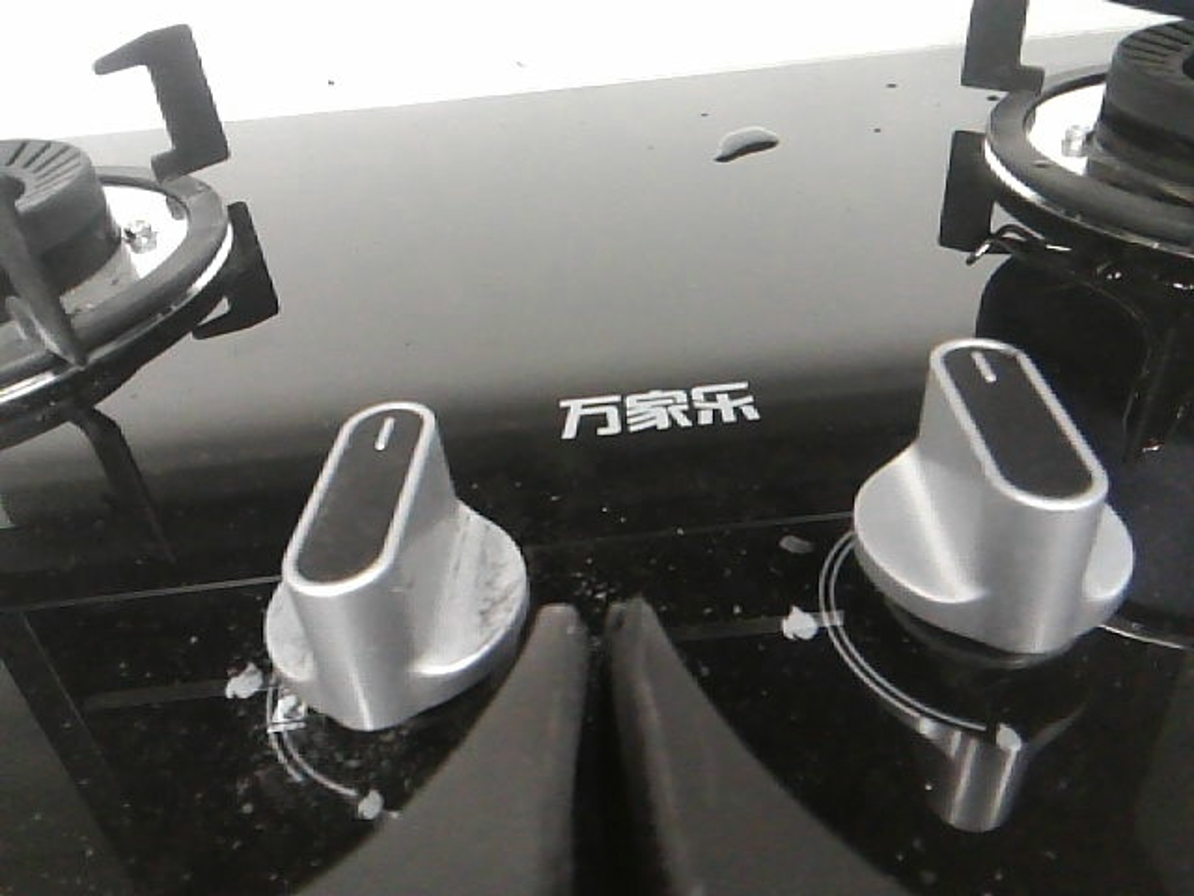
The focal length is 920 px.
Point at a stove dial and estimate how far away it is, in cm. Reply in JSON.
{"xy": [989, 531], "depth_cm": 14.2}
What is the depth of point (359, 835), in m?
0.142
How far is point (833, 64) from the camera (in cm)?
46.3
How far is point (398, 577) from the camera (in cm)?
13.6
